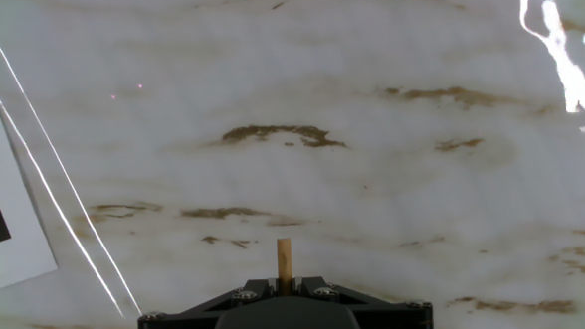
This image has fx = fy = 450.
### How far away does pixel (94, 256) sit from the point where this was shot? I need it in inches. Leave out the unit.
15.0

### Let me know whether pixel (391, 253) is farther from the camera than 40 inches. Write 1 for yes and 0 for no.
0

### What is the distance between the camera and pixel (230, 202)? I need it in inches. Leave out the unit.
15.5

### Distance from pixel (481, 223) to pixel (230, 202)? I need it in inches. Leave out the unit.
9.2

### Tell me the distance between the camera and pixel (72, 118). I need it in inches. Leave out the unit.
14.7

### Report the point-to-point distance between pixel (287, 25) and pixel (109, 19). I need it in inches. Leave out the unit.
5.8

